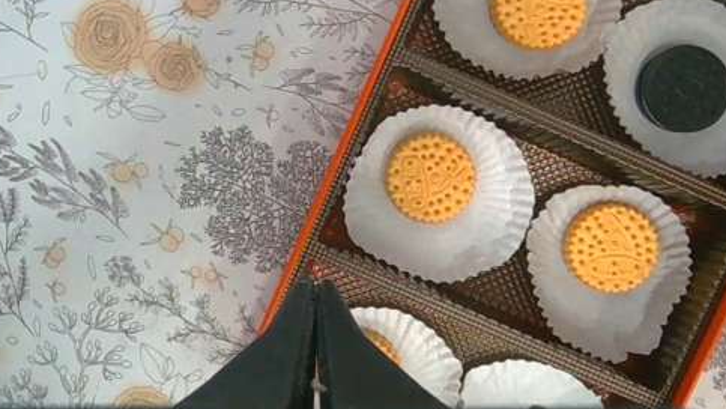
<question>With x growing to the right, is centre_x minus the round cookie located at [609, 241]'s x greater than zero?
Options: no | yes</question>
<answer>no</answer>
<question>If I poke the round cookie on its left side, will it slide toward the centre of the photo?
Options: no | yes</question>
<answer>no</answer>
